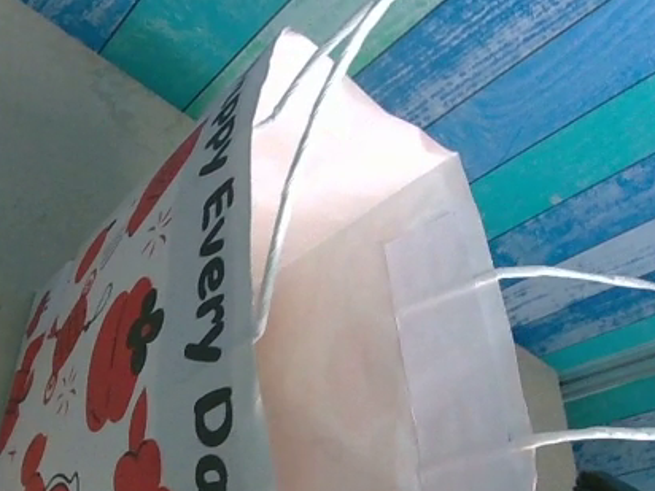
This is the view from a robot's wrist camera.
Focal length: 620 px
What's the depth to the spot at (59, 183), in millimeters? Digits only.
455

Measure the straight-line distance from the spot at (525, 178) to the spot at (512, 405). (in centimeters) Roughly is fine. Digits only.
49

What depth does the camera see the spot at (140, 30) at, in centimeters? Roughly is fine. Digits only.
55

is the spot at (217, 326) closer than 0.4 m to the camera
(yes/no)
Yes

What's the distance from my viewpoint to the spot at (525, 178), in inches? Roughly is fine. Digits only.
27

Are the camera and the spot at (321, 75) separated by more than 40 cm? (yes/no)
No

